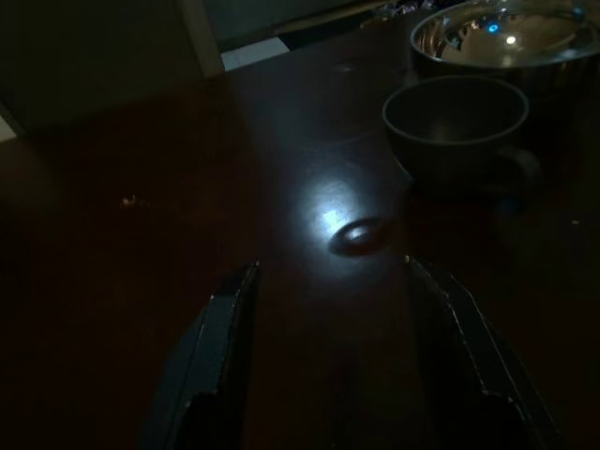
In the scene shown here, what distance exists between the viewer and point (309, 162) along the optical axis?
364 mm

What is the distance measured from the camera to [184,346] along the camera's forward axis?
0.241 ft

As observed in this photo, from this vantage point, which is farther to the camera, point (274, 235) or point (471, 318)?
point (274, 235)

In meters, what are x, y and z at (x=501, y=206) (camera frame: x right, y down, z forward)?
(0.141, -0.013, 0.271)

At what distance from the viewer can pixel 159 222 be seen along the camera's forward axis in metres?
0.337

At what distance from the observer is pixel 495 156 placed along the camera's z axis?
0.250 m

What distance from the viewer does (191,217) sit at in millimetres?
334

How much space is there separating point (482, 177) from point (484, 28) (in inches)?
8.43

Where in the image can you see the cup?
(457, 123)

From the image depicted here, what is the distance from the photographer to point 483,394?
66 millimetres

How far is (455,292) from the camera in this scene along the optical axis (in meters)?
0.084

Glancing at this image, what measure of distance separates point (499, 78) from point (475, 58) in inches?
4.28

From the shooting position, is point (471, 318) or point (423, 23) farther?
point (423, 23)

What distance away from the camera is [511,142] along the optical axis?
0.248 m

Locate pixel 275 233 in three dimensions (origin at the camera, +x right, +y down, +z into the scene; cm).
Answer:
(-2.1, 0.7, 30.0)

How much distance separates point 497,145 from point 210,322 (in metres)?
0.230

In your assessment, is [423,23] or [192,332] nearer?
[192,332]

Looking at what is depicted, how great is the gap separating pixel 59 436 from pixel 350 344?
16.9 centimetres
